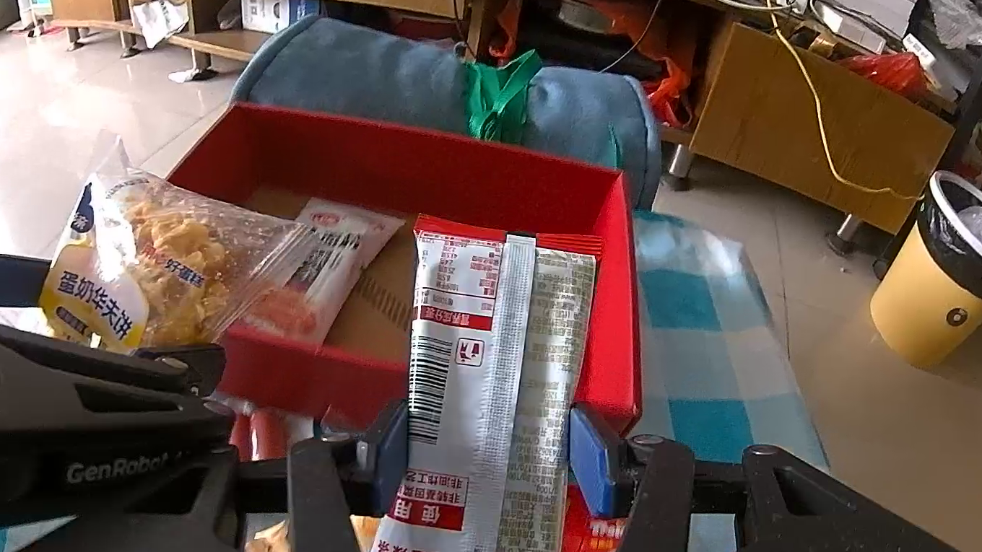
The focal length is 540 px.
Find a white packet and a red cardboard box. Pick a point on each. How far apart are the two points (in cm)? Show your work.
White packet: at (471, 289), depth ≈ 14.8 cm
Red cardboard box: at (263, 159), depth ≈ 36.0 cm
Offset in the image plane ≈ 18.4 cm
Depth offset = 36.0 - 14.8 = 21.2 cm
Distance = √(offset in the image plane² + depth offset²) = √(18.4² + 21.2²) = 28.1 cm
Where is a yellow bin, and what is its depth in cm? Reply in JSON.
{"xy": [920, 309], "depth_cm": 67.4}
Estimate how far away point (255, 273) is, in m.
0.165
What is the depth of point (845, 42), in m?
0.650
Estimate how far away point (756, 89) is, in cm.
70.8
